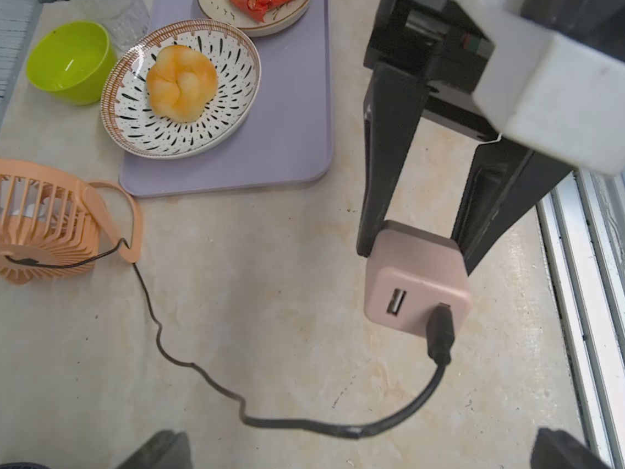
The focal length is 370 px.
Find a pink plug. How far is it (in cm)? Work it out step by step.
Pixel: (415, 265)
Opposite edges: (366, 266), (470, 297)
Size in the image = sqrt((470 - 366)^2 + (297 - 266)^2) = 109 px
Physical size ≈ 4.1 cm
Depth = focal length * physical size / size in the image = 370 * 4.1 / 109 = 13.9 cm
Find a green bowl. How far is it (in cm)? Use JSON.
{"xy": [74, 56], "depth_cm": 51.4}
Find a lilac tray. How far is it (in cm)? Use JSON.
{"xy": [279, 148], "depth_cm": 44.7}
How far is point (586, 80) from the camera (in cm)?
7.0
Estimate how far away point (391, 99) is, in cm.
14.1
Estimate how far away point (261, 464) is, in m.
0.339
